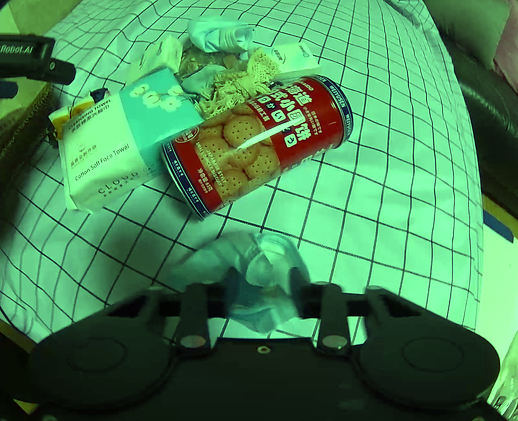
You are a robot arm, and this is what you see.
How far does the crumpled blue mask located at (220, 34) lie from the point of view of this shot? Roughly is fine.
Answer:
Roughly 206 millimeters
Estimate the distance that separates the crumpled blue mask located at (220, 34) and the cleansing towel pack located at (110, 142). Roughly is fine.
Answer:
Roughly 162 millimeters
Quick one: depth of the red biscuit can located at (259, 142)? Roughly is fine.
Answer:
Roughly 166 millimeters
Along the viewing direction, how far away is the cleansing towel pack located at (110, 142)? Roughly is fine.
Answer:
Roughly 171 millimeters
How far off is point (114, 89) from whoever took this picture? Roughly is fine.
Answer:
Roughly 244 millimeters
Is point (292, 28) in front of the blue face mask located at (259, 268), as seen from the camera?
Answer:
No
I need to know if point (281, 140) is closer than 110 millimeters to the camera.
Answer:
No
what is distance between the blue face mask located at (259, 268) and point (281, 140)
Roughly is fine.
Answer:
Roughly 94 millimeters
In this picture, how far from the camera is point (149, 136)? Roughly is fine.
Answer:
Roughly 181 millimeters
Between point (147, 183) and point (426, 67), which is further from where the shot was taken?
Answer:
Point (426, 67)
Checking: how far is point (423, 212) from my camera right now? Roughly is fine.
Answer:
Roughly 215 millimeters
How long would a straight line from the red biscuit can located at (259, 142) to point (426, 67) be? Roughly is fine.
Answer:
Roughly 402 millimeters
